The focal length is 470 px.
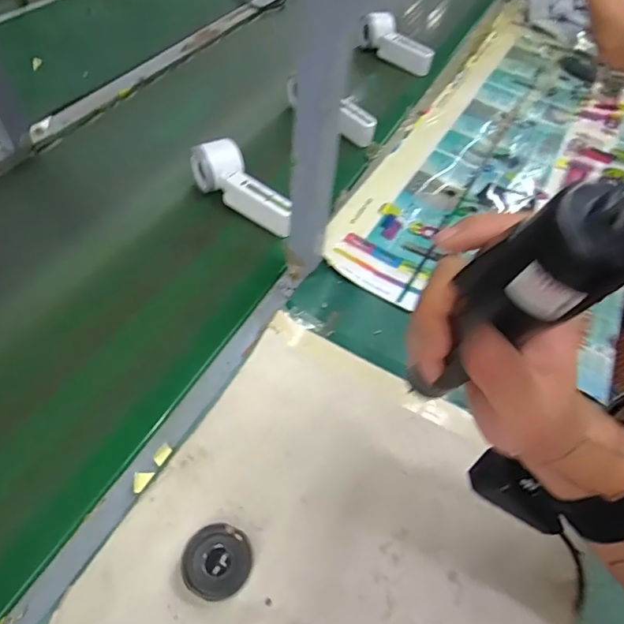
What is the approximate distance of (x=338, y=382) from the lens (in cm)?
46.0

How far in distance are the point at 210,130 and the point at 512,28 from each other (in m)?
0.745

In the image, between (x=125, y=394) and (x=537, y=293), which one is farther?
(x=125, y=394)

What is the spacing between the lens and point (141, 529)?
0.364m

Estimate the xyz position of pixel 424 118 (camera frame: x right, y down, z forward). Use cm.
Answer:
(18.2, -31.5, 75.7)

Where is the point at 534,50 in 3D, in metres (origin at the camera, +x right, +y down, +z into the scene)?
(0.467, -0.550, 0.973)

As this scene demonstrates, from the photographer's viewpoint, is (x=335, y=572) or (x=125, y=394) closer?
(x=335, y=572)

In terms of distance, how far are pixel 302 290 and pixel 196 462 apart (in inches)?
8.34

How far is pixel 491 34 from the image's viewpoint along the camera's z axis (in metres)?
1.017

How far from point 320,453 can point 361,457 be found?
0.121 feet

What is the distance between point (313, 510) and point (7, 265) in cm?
55.3

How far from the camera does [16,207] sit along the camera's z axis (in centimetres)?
65.8

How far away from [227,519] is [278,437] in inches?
3.03

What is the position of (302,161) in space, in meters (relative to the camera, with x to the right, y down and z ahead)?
(-0.008, -0.132, 0.407)

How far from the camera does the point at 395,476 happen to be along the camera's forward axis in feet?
1.349

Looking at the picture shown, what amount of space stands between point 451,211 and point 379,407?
314mm

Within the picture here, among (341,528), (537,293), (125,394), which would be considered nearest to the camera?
(537,293)

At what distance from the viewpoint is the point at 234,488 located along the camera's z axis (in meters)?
0.393

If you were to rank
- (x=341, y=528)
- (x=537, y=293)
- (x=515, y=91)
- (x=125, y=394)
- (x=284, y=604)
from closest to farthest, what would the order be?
(x=537, y=293)
(x=284, y=604)
(x=341, y=528)
(x=125, y=394)
(x=515, y=91)

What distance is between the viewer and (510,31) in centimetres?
102.9

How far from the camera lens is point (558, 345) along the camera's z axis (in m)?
0.227

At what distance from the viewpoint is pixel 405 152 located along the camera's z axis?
70.2cm

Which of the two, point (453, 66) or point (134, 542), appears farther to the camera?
point (453, 66)
